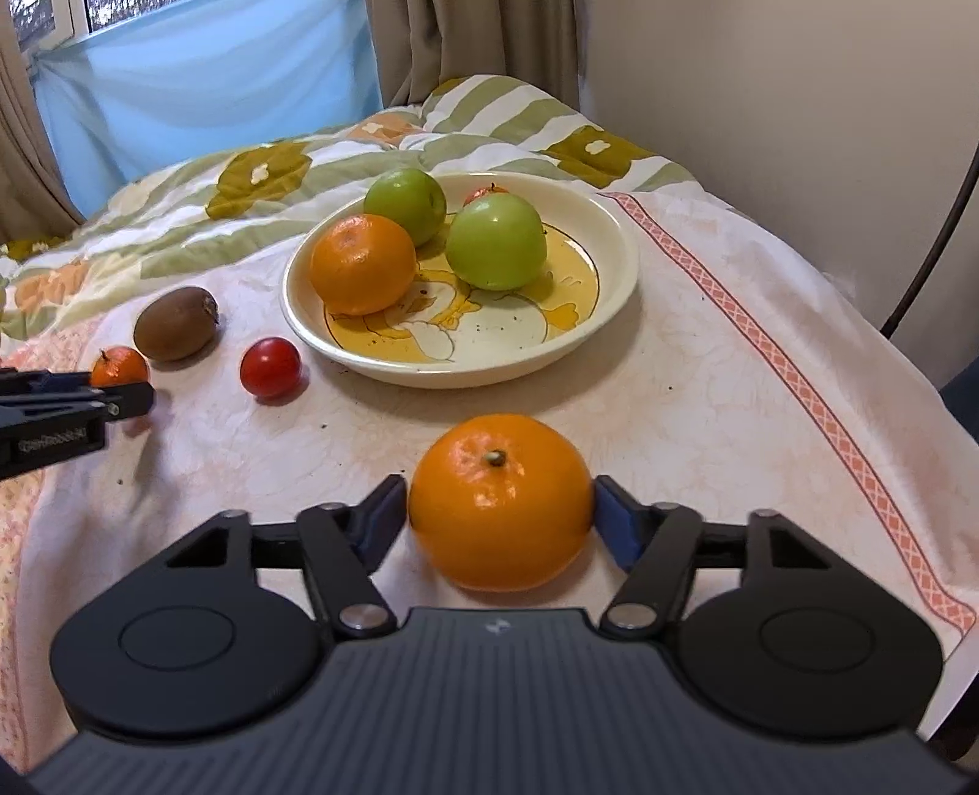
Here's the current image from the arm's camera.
Planning a pinch grasp on the large orange located at <500, 502>: how wide is it (mm)?

52

Given the red tomato located at <271, 367> and the large orange located at <500, 502>, return the one farther from the camera.

red tomato

